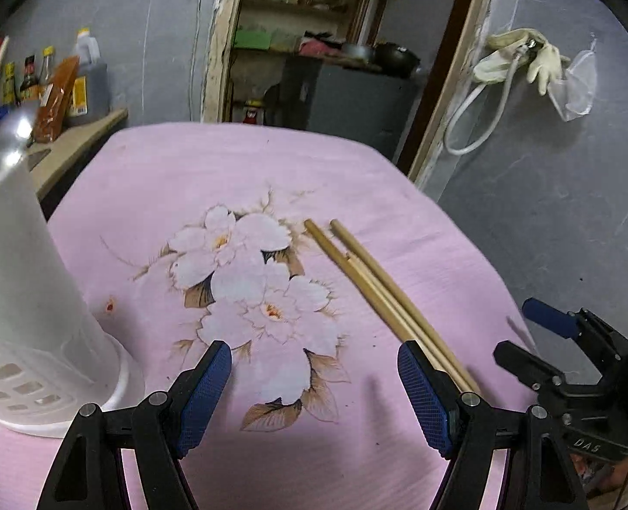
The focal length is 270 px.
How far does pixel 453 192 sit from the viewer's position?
2.870 feet

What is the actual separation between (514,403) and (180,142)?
47.0 cm

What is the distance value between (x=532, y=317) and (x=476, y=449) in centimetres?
18.5

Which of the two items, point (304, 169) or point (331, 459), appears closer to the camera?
point (331, 459)

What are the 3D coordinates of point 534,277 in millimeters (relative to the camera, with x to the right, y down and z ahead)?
(627, 51, 561)

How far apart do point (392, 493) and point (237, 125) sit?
1.537 feet

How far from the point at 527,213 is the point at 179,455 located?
86.2cm

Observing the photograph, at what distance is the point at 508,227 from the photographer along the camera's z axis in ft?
2.140

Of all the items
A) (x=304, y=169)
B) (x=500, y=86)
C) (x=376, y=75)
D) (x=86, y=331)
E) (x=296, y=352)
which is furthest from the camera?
(x=376, y=75)

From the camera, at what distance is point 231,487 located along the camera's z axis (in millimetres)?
84

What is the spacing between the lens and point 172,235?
7.71 inches

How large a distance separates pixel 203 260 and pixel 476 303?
0.771ft

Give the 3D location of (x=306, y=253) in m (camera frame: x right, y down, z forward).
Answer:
(-0.006, -0.001, 0.215)

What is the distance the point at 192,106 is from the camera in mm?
547

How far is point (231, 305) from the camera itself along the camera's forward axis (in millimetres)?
160

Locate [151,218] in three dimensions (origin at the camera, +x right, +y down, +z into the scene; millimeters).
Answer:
(-145, -35, 205)

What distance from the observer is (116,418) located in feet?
0.186

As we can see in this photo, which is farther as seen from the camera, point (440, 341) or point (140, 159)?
point (140, 159)

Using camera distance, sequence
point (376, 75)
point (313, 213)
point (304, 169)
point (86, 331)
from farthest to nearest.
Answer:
point (376, 75)
point (304, 169)
point (313, 213)
point (86, 331)

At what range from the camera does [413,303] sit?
0.196m

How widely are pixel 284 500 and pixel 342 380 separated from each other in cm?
7.8

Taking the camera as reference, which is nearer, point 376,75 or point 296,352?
point 296,352

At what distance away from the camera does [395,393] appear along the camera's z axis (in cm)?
14.1
